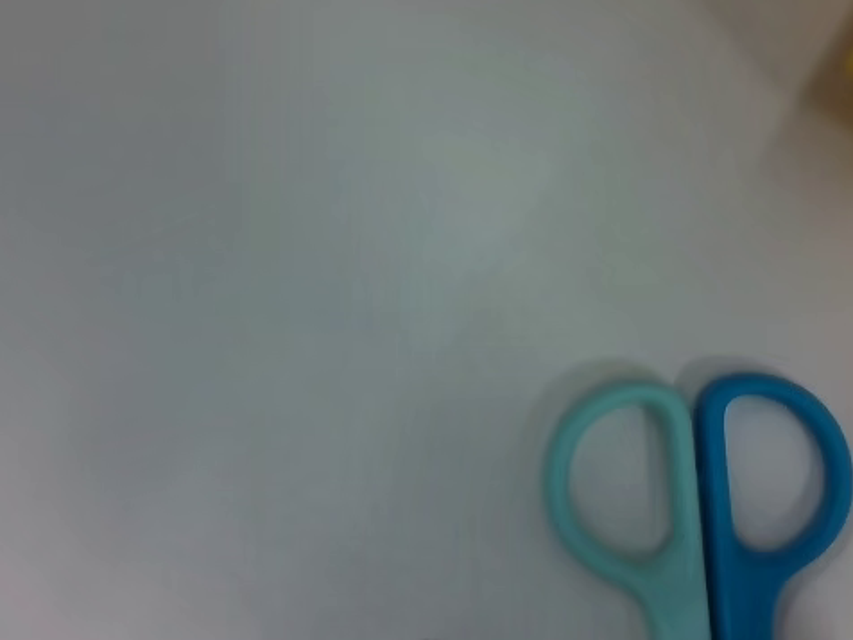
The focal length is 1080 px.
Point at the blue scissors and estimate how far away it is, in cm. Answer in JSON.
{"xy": [708, 622], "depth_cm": 18.3}
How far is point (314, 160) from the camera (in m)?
0.196
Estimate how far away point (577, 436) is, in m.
0.188
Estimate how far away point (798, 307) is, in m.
0.193
